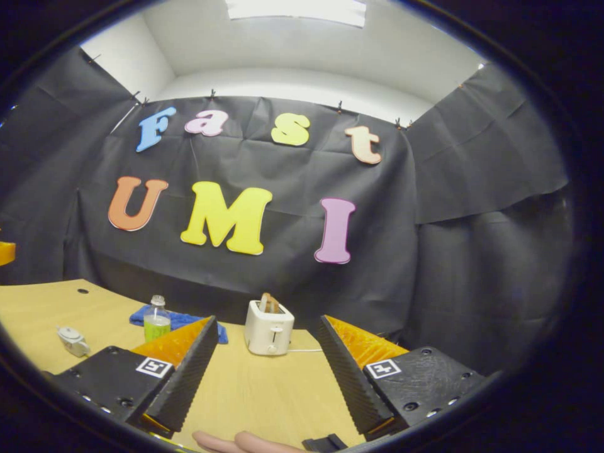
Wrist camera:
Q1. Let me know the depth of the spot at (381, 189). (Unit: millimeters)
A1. Around 899 mm.

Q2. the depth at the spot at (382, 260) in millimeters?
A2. That's 801 mm.

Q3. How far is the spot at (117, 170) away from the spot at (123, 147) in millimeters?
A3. Straight line: 224 mm.

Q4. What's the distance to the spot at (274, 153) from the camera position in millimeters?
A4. The depth is 933 mm.

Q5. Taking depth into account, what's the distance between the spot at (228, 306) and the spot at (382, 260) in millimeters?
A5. Around 666 mm, point to point.

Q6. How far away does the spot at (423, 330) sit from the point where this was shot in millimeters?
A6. 585 mm or so.

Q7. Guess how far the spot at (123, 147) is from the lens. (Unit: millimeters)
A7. Depth: 813 mm.

